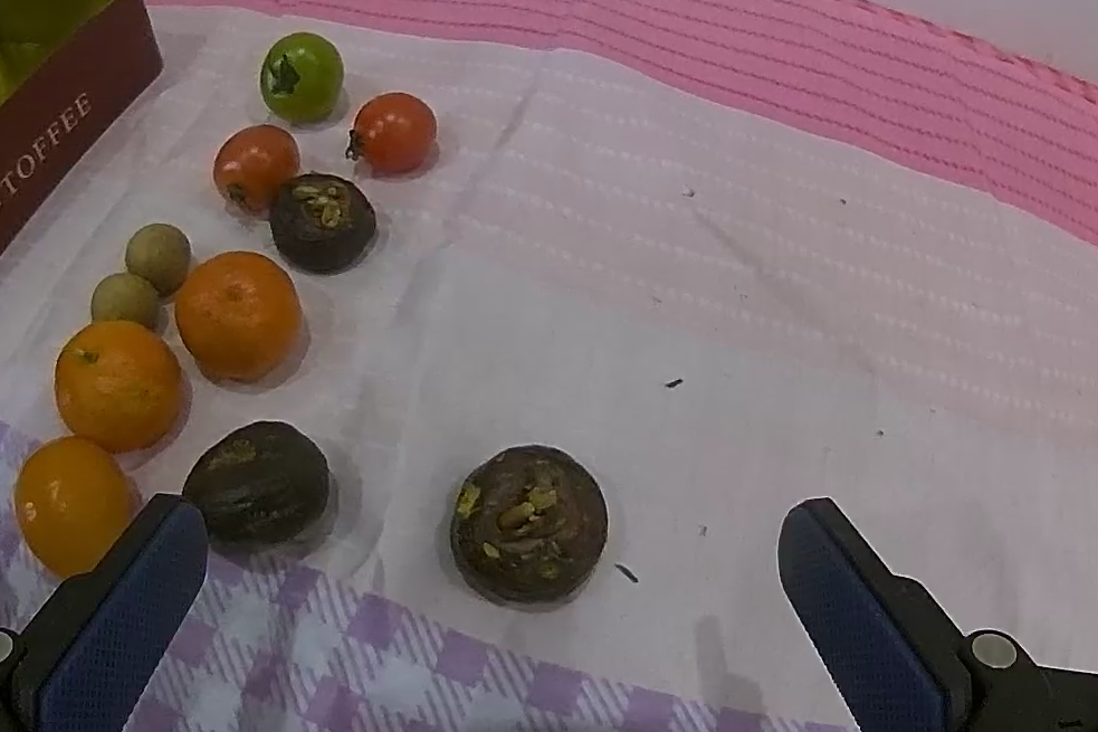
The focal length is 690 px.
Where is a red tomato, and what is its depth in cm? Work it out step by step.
Location: (391, 131)
Edge pixels: (354, 122), (433, 144)
Span in pixels = √((433 − 354)² + (144 − 122)²) = 82 px
Real span ≈ 3.1 cm
Distance = focal length × real span / span in pixels = 690 × 3.1 / 82 = 26.1 cm
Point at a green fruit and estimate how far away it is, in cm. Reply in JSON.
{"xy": [155, 257], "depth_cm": 21.5}
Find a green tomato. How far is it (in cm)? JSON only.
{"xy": [298, 76], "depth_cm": 26.1}
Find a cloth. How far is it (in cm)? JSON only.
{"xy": [745, 237], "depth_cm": 25.0}
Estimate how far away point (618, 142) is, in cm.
27.7
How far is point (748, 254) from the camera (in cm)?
24.5
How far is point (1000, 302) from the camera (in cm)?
23.7
